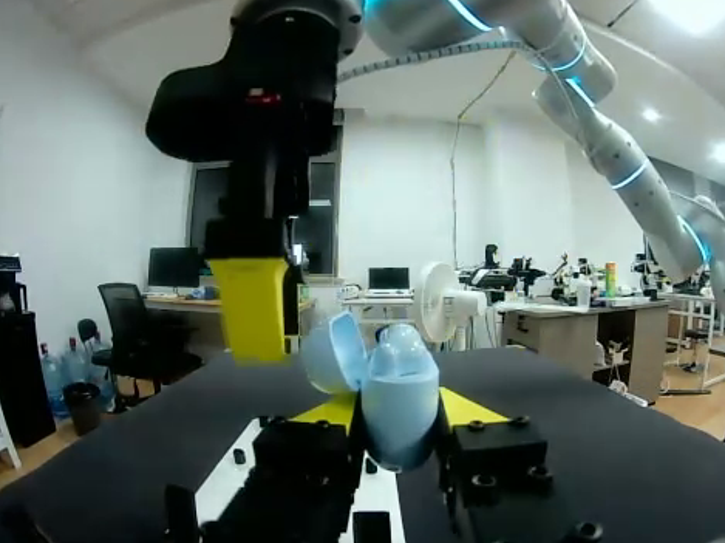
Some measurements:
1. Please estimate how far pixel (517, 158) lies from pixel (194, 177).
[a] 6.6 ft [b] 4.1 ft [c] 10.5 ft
[c]
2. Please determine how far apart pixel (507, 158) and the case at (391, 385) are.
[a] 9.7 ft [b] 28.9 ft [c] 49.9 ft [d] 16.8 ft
[a]
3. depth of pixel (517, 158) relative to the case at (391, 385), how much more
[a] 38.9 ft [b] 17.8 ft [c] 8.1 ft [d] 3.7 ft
[c]
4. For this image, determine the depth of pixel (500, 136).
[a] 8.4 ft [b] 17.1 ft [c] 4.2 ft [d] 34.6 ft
[a]
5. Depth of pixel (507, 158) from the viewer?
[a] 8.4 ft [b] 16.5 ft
[a]
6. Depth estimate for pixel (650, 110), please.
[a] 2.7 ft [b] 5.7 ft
[b]
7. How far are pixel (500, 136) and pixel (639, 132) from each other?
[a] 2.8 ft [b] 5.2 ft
[b]
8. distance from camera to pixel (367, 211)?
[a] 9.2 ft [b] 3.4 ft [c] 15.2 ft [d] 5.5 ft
[a]
